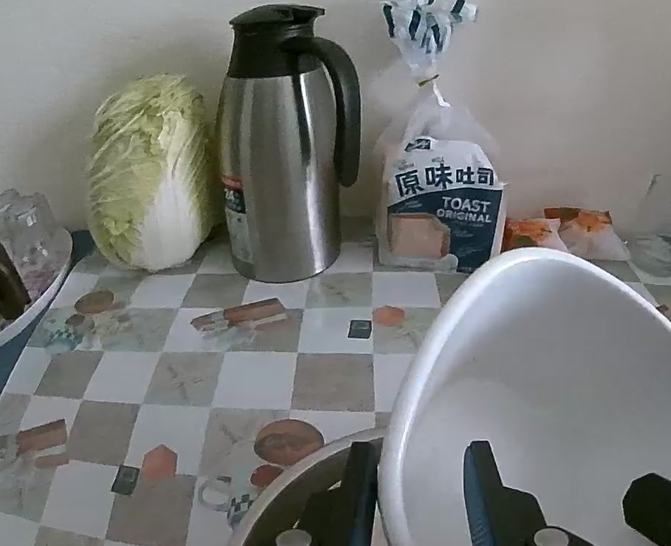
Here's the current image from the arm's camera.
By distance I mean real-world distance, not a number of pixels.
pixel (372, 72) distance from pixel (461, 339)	43 centimetres
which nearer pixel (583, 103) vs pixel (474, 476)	pixel (474, 476)
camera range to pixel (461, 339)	12 centimetres
